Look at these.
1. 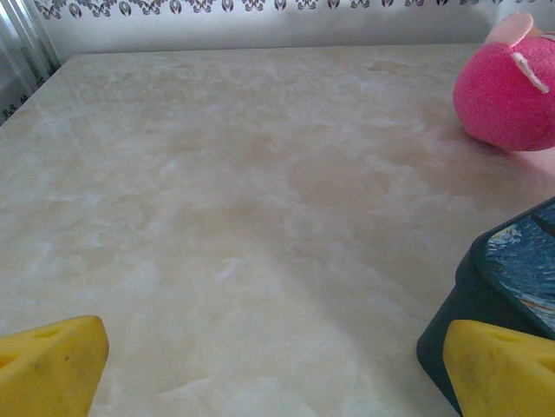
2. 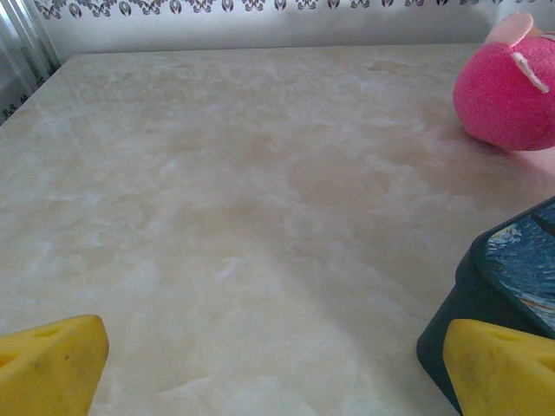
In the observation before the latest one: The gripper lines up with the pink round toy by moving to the right.
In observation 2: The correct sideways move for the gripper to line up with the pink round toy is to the right.
